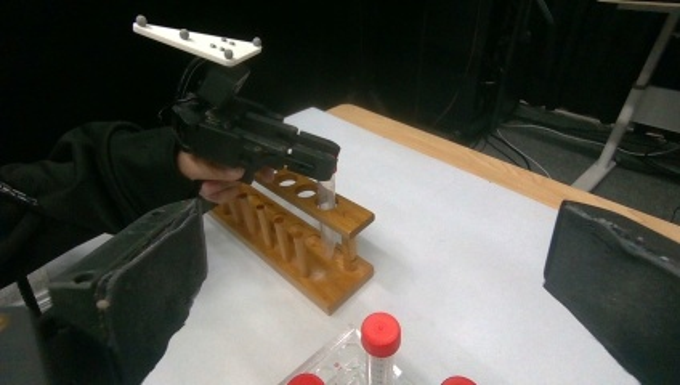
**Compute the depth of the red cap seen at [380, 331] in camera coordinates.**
18.1 cm

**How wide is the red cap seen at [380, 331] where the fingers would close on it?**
2.0 cm

